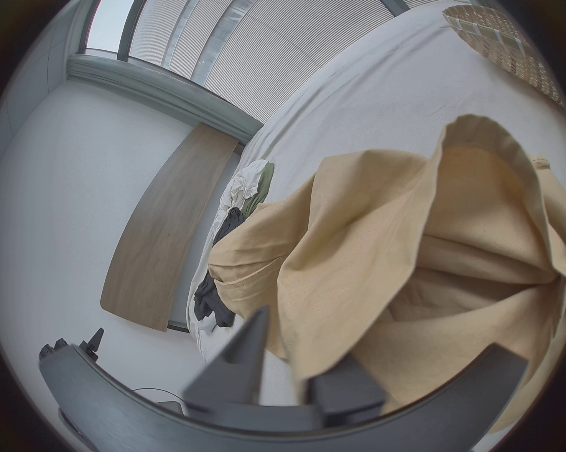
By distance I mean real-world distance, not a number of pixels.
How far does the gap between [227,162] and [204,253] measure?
2.589 feet

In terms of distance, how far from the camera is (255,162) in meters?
0.514

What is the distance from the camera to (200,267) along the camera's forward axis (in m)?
0.672

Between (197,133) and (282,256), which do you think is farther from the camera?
(197,133)

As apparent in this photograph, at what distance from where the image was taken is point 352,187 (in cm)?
11.3

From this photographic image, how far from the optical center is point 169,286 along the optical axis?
0.667 metres

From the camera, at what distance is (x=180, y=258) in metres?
0.743

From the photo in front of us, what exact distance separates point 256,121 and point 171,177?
777 mm

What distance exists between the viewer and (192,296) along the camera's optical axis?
2.009ft

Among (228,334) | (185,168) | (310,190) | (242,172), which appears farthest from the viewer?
(185,168)

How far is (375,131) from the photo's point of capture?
0.592 ft

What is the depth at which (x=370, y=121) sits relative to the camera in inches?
7.63

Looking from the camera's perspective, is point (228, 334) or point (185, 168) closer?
point (228, 334)

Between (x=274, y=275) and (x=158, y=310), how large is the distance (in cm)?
86.0

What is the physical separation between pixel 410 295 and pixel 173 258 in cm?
94.6

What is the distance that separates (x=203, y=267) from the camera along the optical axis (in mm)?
667

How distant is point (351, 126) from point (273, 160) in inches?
11.60

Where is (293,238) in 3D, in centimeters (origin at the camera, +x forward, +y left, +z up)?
(15.9, -1.2, -1.2)

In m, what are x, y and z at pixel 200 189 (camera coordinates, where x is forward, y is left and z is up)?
(0.921, 0.542, 0.249)

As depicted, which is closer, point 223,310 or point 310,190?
point 310,190

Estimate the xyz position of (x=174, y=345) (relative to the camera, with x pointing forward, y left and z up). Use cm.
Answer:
(57.0, 56.7, -62.4)

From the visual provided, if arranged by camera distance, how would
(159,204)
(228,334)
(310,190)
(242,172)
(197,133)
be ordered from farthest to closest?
(197,133)
(159,204)
(242,172)
(228,334)
(310,190)

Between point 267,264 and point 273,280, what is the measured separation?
0.059ft
